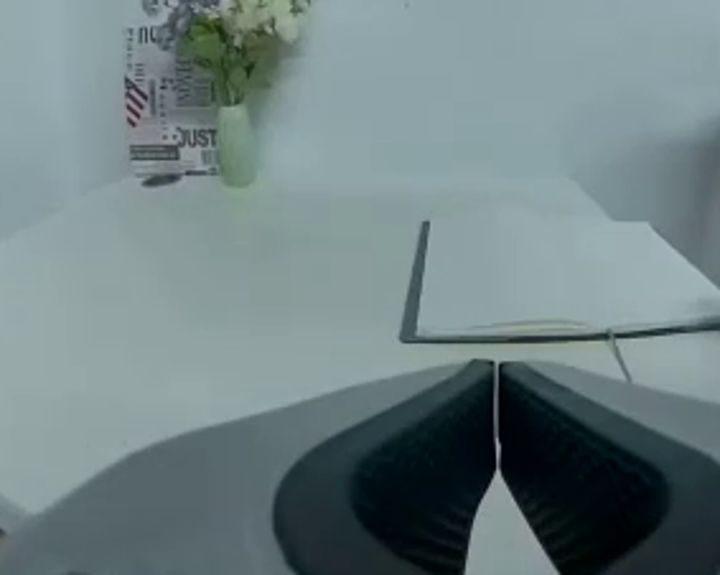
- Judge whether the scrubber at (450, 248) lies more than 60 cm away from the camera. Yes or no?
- I can't spot any scrubber.
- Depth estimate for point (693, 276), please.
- 29.4 cm
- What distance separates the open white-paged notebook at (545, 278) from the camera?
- 33.2 cm
